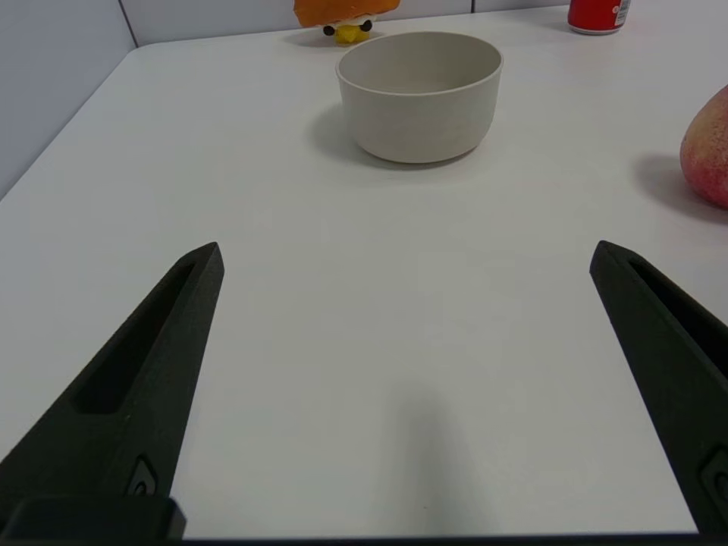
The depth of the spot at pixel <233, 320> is two hundred forty millimetres.
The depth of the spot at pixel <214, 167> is three hundred fifty-six millimetres.
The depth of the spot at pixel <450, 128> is three hundred three millimetres.
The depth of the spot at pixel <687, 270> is two hundred thirty-six millimetres.
